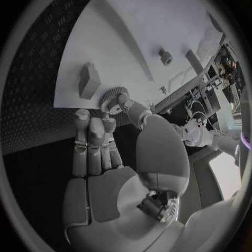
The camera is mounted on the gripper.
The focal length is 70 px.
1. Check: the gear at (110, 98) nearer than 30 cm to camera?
yes
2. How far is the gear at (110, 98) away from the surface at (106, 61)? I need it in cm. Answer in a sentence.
The gear at (110, 98) and the surface at (106, 61) sit about 5.2 cm from each other.
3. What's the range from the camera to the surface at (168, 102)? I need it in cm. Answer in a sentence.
The surface at (168, 102) sits 50.8 cm from the camera.
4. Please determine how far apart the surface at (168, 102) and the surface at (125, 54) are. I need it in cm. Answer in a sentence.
The straight-line distance between the surface at (168, 102) and the surface at (125, 54) is 56.7 cm.
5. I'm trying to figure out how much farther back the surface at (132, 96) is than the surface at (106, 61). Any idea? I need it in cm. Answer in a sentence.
The range offset of the surface at (132, 96) beyond the surface at (106, 61) is 10.1 cm.
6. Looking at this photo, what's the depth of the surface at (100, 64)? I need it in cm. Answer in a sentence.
The surface at (100, 64) is at a depth of 6.6 cm.
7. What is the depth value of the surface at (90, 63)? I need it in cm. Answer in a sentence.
The surface at (90, 63) is at a depth of 5.7 cm.
